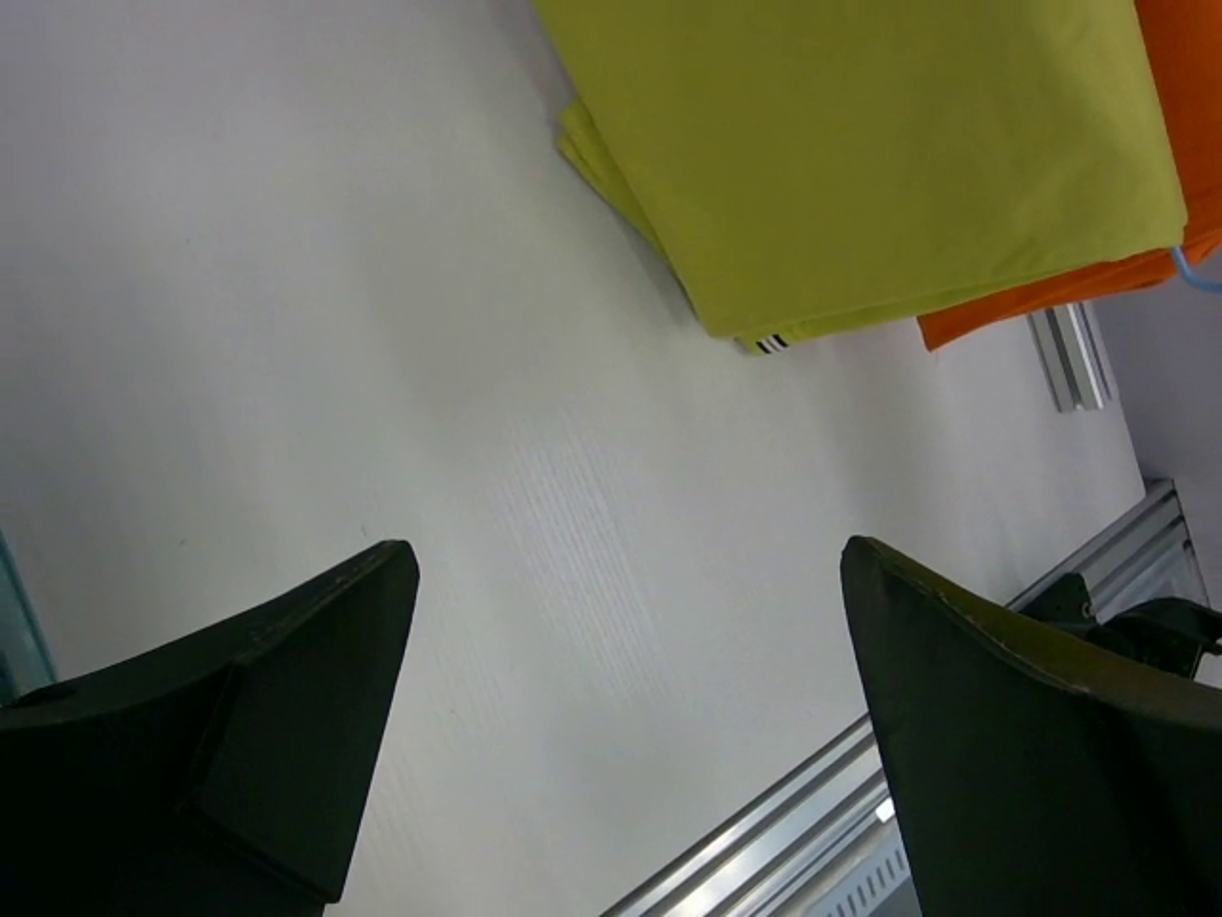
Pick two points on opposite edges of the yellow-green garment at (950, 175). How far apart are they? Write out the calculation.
Physical span ≈ 30.8 cm
Edges: (587, 175), (1175, 175)
Span in pixels = 1175 - 587 = 588 px
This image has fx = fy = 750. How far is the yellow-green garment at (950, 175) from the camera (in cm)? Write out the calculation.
Distance from the camera = focal length · physical span / span in pixels = 750 · 30.8 / 588 = 39.3 cm
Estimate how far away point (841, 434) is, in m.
0.58
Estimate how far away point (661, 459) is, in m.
0.50
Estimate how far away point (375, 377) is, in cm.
41.5
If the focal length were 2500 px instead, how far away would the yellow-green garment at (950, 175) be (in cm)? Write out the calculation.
Distance from the camera = focal length · physical span / span in pixels = 2500 · 30.8 / 588 = 131.0 cm
